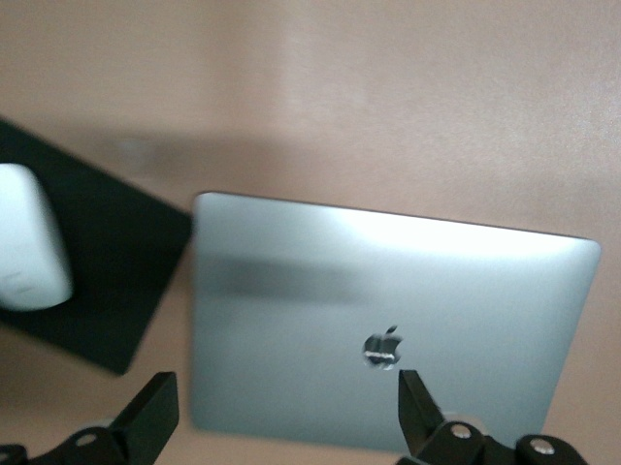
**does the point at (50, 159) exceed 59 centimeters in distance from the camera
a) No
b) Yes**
a

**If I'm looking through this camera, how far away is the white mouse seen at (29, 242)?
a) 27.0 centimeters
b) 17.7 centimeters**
a

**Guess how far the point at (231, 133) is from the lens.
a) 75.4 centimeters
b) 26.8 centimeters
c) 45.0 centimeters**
b

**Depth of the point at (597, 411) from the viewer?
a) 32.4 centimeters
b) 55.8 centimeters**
a

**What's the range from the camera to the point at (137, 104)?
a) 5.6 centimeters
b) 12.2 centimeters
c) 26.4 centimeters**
c

